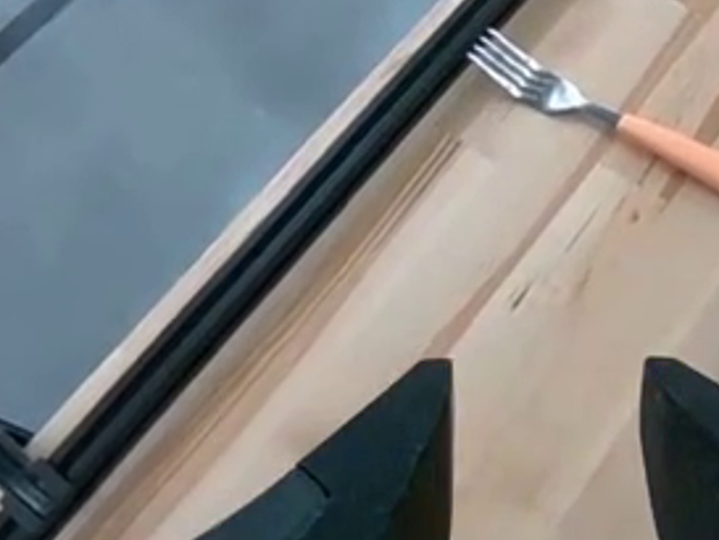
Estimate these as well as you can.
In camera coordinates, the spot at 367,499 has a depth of 0.068 meters.
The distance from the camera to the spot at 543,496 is 0.373 meters.
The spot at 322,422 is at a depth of 0.412 meters.
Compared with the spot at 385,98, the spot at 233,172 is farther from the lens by 1.087 meters.
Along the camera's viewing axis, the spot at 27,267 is 1.575 meters out.
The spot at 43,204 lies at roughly 1.625 meters from the camera.
